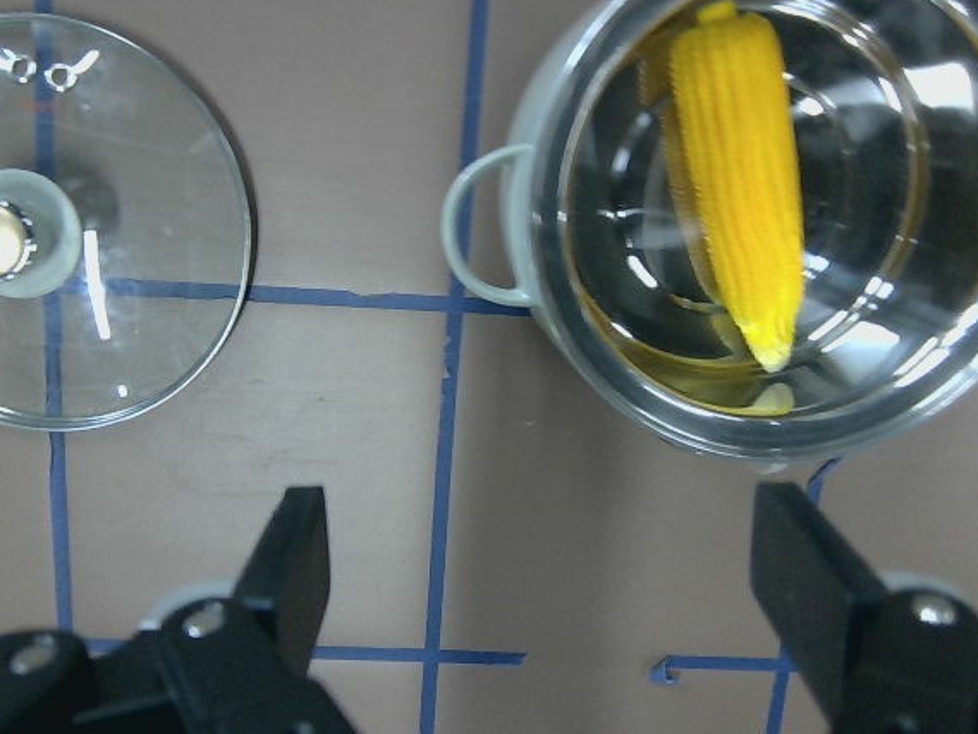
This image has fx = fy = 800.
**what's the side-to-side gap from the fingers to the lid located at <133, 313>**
left by 22.4 cm

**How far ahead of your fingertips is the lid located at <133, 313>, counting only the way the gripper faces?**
roughly 31.1 cm

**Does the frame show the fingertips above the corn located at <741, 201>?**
no

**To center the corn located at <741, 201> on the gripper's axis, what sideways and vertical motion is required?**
right by 10.5 cm and up by 4.7 cm

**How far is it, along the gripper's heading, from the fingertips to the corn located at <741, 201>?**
roughly 23.5 cm

